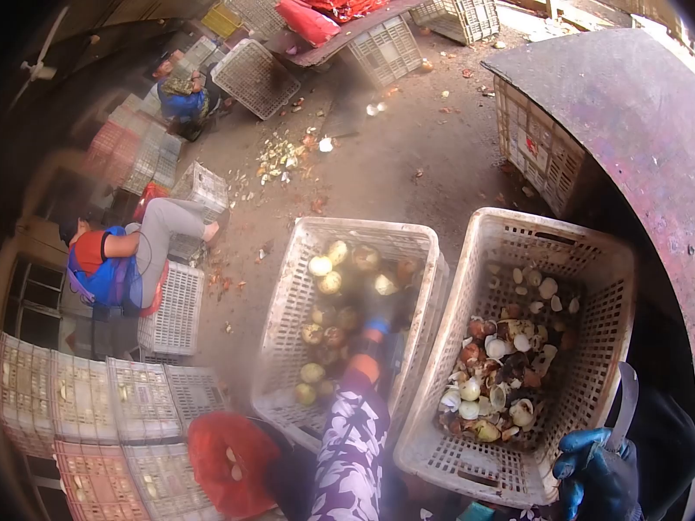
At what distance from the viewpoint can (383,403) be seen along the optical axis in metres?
0.391

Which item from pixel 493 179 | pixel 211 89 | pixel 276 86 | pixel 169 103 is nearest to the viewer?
pixel 493 179

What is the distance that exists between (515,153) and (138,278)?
1.571 meters

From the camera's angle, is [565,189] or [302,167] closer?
[565,189]

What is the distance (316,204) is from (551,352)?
0.969 m

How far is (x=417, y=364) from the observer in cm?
52.0

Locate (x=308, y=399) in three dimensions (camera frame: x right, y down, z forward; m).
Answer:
(-0.120, 0.404, 0.701)

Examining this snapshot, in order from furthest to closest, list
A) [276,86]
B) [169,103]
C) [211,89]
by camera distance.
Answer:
1. [211,89]
2. [169,103]
3. [276,86]

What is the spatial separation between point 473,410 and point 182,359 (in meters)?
1.477

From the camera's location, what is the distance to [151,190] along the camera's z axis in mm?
1529

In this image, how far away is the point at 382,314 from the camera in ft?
1.706

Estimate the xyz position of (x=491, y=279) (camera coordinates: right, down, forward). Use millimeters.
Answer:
(391, 49, 650)

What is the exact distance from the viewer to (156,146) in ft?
6.958

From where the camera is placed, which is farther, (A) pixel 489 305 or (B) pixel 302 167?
(B) pixel 302 167

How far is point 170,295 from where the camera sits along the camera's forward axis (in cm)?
116.7

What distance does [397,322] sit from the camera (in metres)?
0.491

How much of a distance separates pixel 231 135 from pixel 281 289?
5.670 feet

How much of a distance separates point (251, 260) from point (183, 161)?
1.993 meters

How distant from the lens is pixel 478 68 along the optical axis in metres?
0.867

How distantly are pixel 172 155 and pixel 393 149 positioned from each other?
2708mm

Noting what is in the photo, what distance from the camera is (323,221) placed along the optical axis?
2.018 ft

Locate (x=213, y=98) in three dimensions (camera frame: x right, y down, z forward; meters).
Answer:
(-1.123, -1.352, 1.724)

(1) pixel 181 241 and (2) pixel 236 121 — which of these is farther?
(2) pixel 236 121
